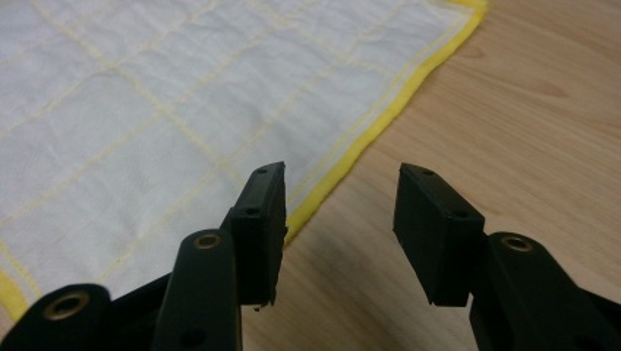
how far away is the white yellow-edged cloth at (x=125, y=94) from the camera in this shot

roughly 16.9 cm

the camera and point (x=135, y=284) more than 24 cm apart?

nope

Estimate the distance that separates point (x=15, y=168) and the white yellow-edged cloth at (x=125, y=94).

roughly 6.0 cm

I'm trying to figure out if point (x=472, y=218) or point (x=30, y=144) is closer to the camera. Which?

point (x=472, y=218)

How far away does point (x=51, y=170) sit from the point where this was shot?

roughly 14.6 cm

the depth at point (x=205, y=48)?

roughly 18.6 cm

